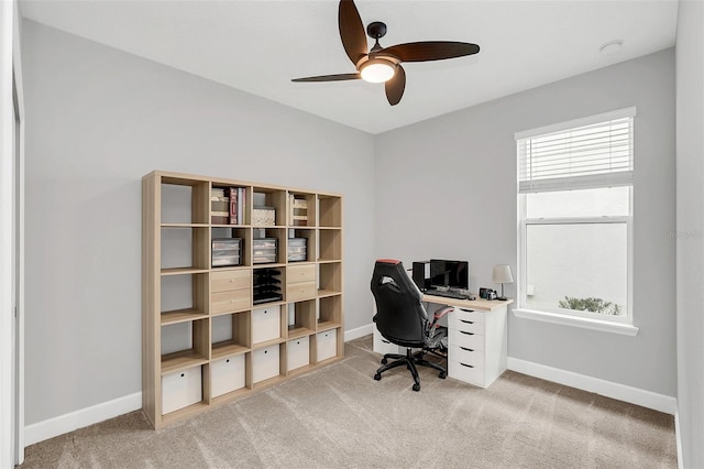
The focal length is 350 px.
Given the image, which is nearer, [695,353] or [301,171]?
[695,353]

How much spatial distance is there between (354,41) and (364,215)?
2.85m

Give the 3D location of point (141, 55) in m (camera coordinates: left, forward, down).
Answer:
(1.65, 2.71, -1.40)

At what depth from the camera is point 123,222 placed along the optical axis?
8.64ft

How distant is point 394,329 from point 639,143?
2480 millimetres

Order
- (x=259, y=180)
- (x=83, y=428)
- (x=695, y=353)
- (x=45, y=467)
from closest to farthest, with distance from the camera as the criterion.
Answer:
(x=695, y=353)
(x=45, y=467)
(x=83, y=428)
(x=259, y=180)

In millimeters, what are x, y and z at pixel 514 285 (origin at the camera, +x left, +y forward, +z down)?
(-1601, 3414, 505)

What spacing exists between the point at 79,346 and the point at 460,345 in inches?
120

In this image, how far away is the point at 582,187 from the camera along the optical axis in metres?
3.06

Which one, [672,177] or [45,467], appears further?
[672,177]

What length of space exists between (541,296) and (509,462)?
1.72 m

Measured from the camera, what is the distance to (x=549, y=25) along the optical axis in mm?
2328

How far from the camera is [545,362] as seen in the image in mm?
3227

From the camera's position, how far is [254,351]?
3.05 meters

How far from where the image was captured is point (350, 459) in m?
2.11

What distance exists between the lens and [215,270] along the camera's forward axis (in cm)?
272

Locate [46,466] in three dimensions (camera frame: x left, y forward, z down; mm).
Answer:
(1806, 2047, 1370)

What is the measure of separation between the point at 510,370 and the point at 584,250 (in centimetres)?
135

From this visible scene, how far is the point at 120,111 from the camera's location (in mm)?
2629

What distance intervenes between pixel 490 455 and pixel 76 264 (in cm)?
304

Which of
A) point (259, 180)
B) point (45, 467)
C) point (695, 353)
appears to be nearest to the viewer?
point (695, 353)

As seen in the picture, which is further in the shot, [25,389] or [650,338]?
[650,338]

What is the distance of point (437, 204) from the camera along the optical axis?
4.07 metres
